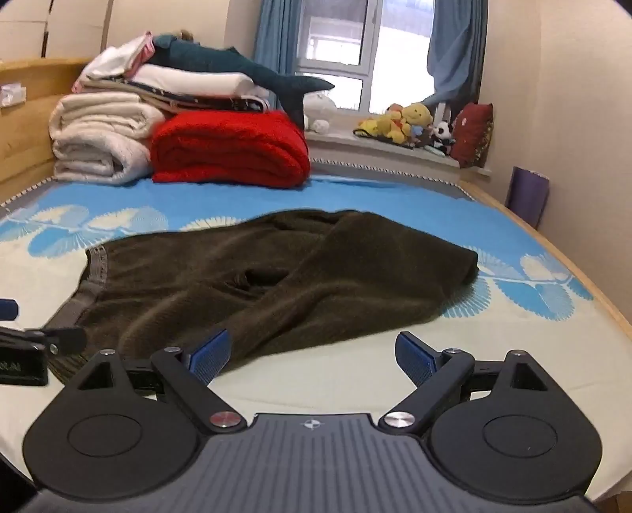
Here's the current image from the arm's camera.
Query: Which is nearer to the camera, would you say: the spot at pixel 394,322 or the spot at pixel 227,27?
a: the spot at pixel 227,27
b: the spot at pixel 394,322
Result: b: the spot at pixel 394,322
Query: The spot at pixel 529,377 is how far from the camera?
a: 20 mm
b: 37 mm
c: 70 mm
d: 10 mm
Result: c: 70 mm
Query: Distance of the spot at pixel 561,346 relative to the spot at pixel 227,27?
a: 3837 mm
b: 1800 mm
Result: b: 1800 mm
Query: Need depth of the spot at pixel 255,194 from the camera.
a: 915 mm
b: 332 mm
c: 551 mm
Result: a: 915 mm
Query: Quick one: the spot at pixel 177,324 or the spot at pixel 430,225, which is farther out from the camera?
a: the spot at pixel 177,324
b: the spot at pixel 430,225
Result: b: the spot at pixel 430,225
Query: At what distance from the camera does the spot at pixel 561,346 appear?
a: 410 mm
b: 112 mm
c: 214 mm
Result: a: 410 mm
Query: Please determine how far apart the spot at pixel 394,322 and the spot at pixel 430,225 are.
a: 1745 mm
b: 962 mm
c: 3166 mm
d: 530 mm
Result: d: 530 mm
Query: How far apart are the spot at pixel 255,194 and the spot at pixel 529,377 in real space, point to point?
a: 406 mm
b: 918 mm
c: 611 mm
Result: b: 918 mm
